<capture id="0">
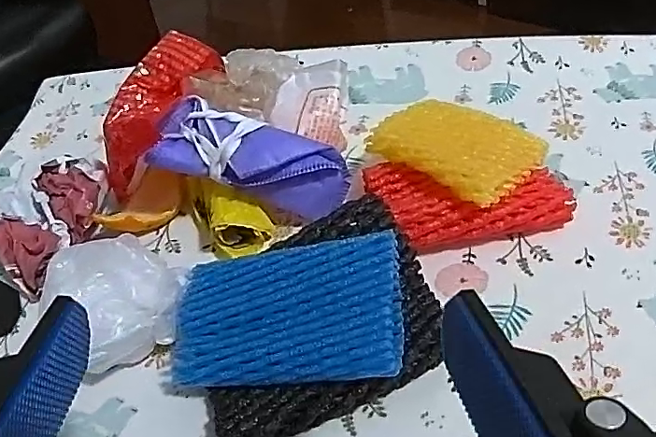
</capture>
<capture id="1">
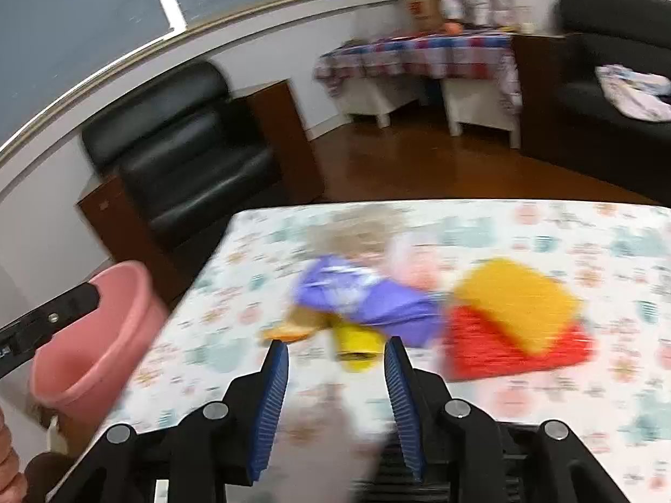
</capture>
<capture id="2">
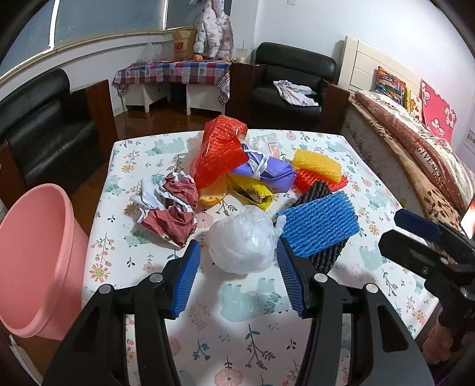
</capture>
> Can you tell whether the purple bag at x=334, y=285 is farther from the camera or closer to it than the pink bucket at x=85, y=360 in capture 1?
Closer.
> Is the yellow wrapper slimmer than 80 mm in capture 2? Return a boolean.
True
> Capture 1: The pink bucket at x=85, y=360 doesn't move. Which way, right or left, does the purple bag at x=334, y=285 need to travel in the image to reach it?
Left.
